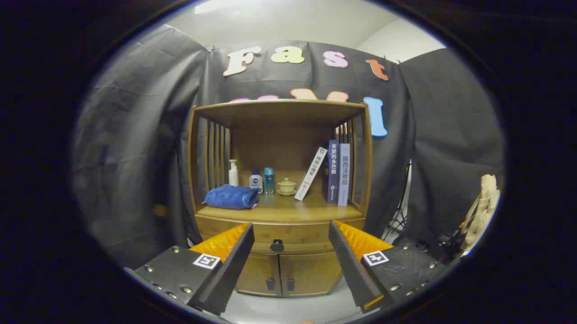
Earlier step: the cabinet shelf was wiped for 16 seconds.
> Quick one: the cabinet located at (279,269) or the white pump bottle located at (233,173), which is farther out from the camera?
white pump bottle
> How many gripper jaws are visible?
Two jaws.
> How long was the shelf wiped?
16 seconds.
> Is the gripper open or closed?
The gripper is open, with its two jaws spread apart.
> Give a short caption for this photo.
A robot gripper faces a wooden cabinet holding bottles, books and a blue cloth.
